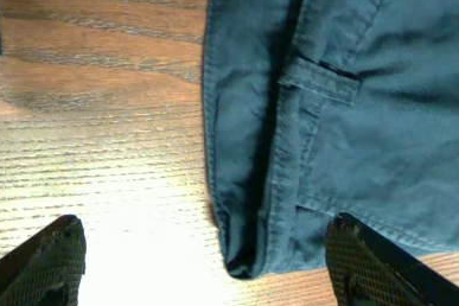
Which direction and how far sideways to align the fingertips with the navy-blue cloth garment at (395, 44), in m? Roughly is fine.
right: 0.09m

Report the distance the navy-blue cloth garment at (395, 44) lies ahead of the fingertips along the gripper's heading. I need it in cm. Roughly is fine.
11cm

